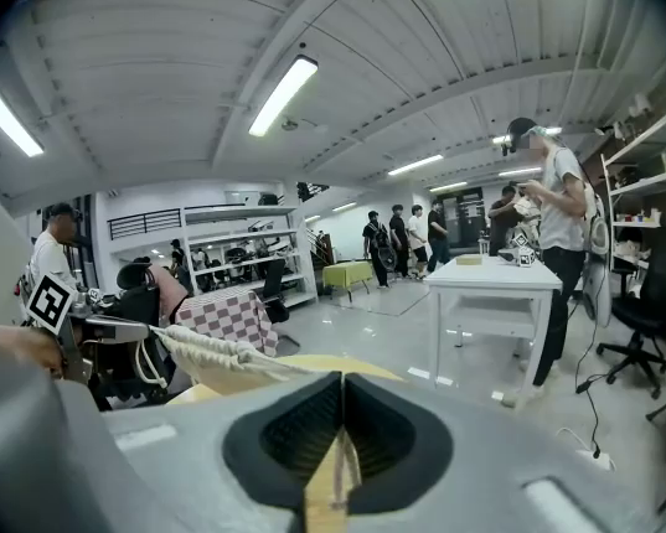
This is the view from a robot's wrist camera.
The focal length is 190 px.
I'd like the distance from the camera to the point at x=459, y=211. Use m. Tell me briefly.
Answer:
It's about 4.81 m away.
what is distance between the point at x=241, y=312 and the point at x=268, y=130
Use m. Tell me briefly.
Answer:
2.71 m
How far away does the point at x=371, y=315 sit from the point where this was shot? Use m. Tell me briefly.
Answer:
2.60 m, roughly.
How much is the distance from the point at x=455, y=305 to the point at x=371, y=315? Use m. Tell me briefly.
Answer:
Just about 1.71 m.
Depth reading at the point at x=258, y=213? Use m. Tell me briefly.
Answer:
The point at x=258, y=213 sits about 3.24 m away.
